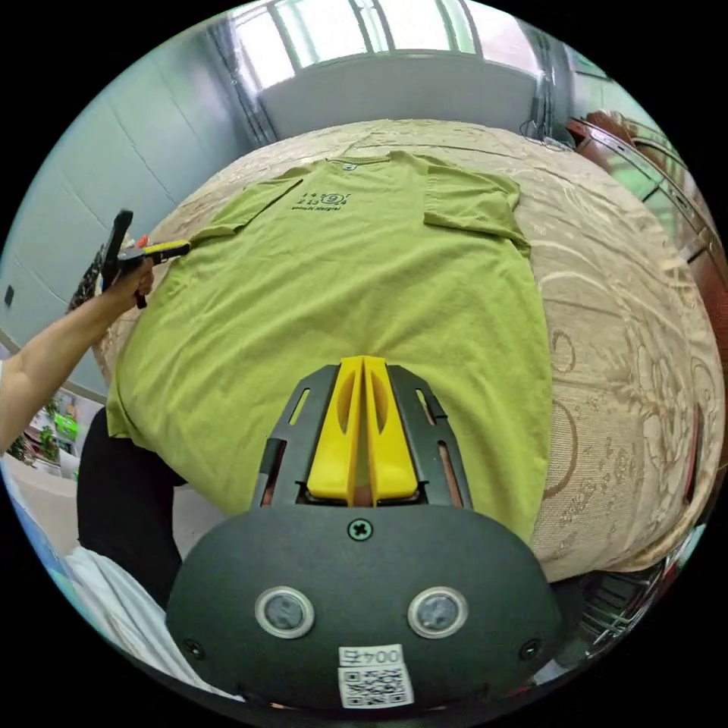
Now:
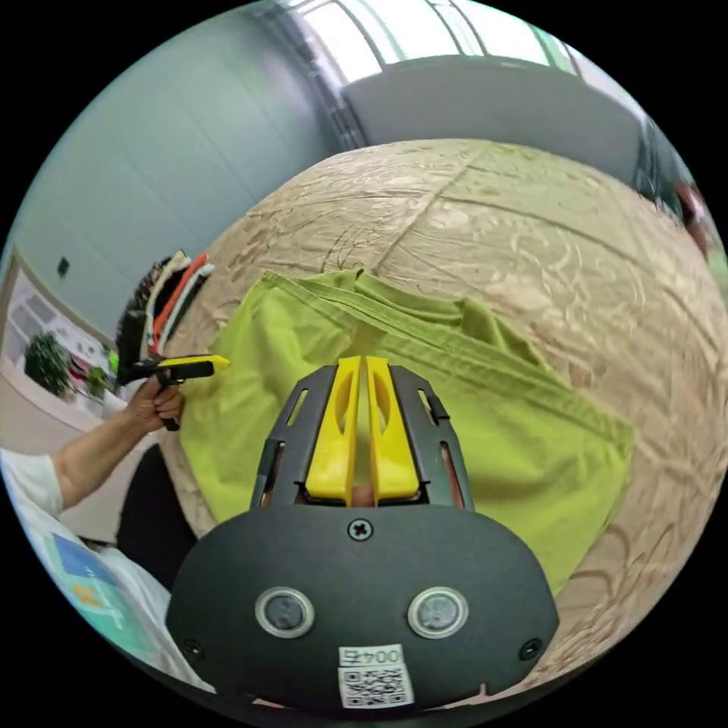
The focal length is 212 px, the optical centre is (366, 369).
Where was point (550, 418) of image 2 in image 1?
[459, 201]
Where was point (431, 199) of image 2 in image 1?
[345, 151]
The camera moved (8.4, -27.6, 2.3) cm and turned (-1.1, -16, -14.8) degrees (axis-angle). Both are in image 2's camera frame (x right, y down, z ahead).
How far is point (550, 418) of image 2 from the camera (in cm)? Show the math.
Match in image 1: (459, 201)
Lens distortion: too large to triangulate
Depth by eye: about 17.5 cm
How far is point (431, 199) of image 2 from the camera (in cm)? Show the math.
Match in image 1: (345, 151)
Lens distortion: too large to triangulate
Depth by eye: about 39.9 cm
